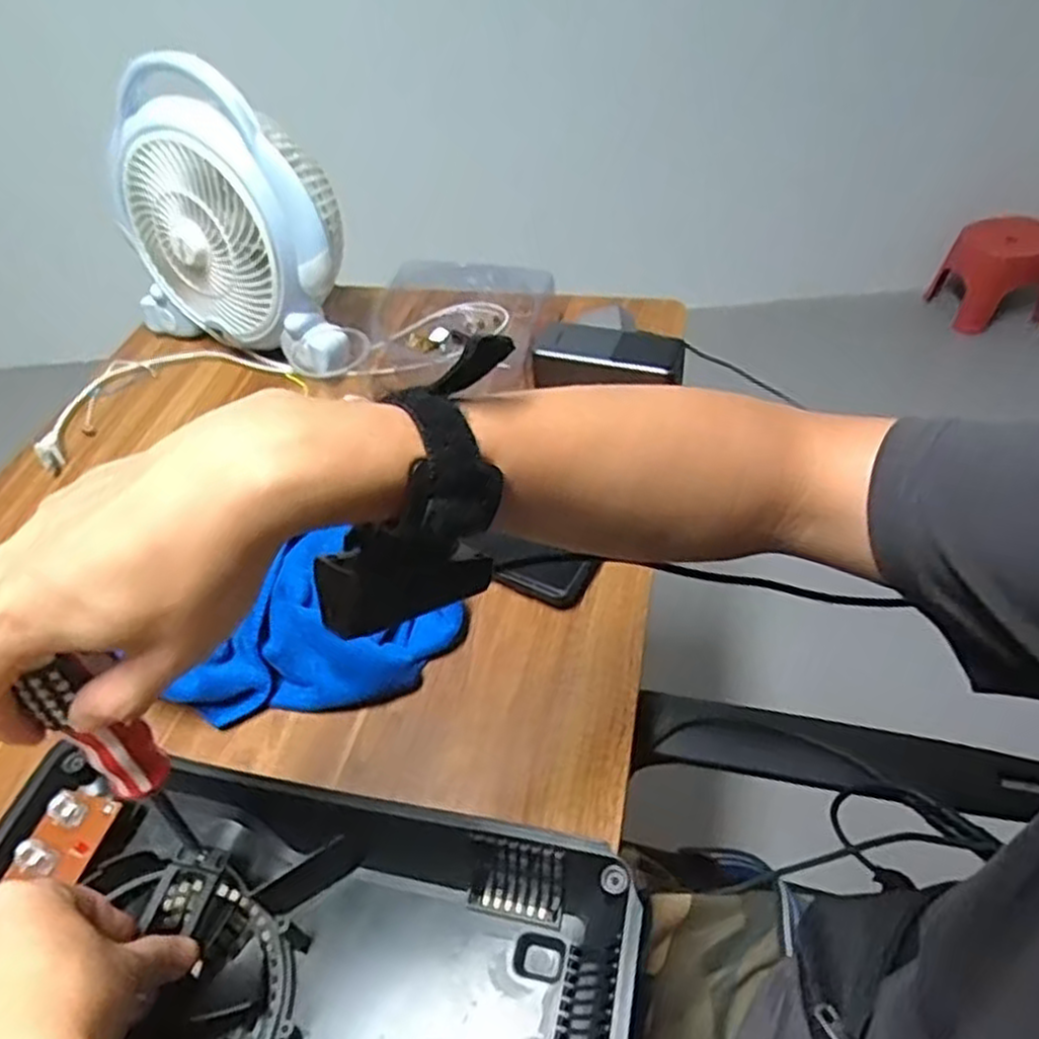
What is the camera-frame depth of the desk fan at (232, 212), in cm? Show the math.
Edge pixels: (193, 53), (193, 337)
True size parallel to the image plane ≈ 27.7 cm
Apparent size = 337 - 53 = 284 px
Focal length ≈ 760 px
Distance from the camera = focal length × true size / apparent size = 760 × 27.7 / 284 = 74.1 cm
